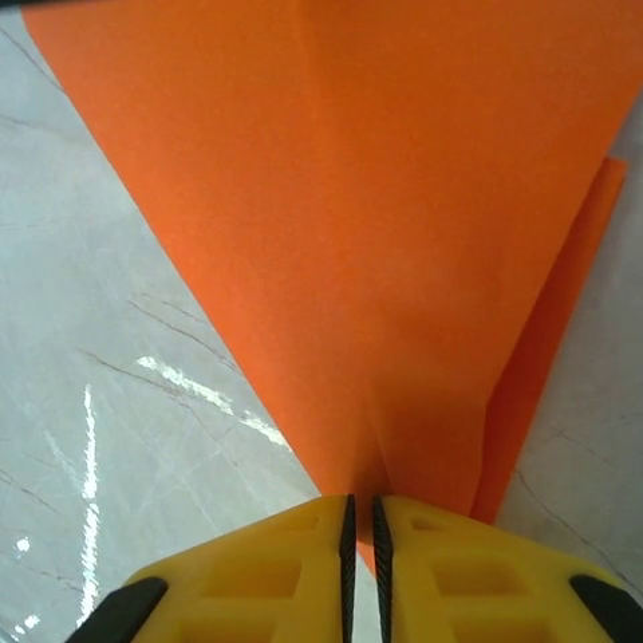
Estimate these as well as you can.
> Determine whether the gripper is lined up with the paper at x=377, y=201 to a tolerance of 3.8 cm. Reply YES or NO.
NO.
